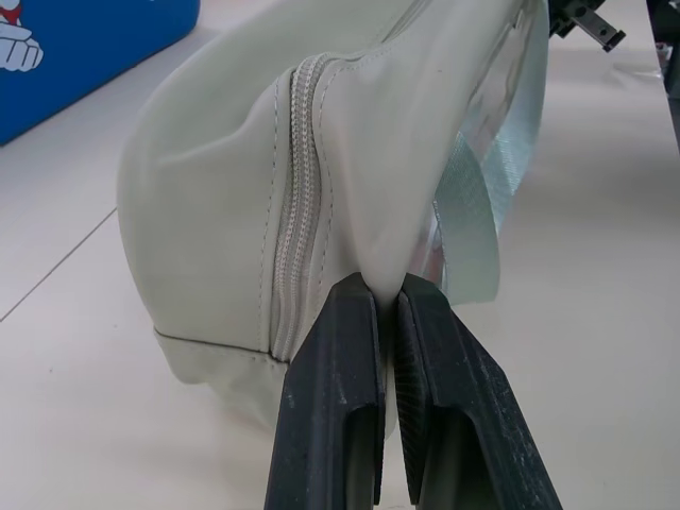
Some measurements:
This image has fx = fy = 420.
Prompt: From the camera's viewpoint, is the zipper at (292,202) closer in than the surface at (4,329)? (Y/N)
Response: Y

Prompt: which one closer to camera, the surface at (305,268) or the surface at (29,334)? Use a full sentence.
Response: For the surface at (305,268) versus the surface at (29,334), closer to the camera is the surface at (305,268).

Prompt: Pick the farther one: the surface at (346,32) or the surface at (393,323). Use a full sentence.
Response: Between the surface at (393,323) and the surface at (346,32), the one that lies farther from the camera is the surface at (346,32).

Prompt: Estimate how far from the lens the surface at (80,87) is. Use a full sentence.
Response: The distance between the lens and the surface at (80,87) is 40.0 cm.

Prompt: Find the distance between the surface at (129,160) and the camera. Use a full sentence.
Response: The range from the camera to the surface at (129,160) is 11.5 cm.

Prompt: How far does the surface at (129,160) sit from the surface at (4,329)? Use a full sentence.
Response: The 3D distance between the surface at (4,329) and the surface at (129,160) comes to 19.7 cm.

